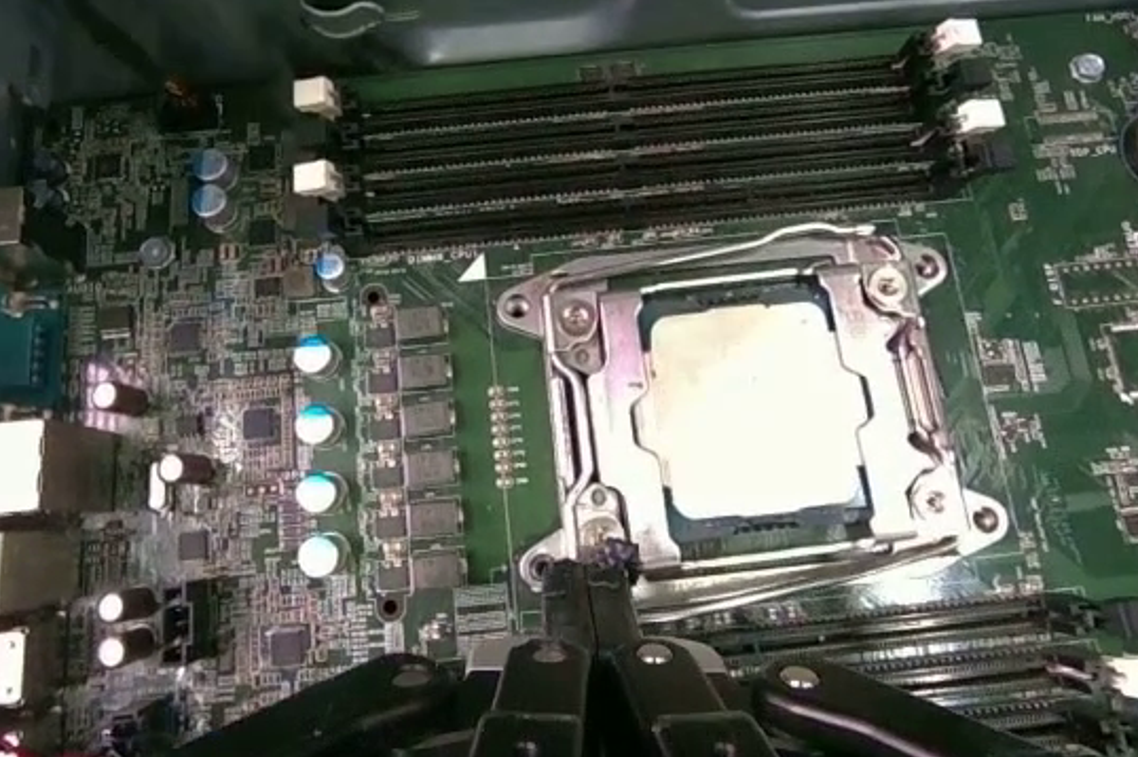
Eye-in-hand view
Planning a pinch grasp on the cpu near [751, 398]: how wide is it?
I'd put it at 4.9 centimetres.

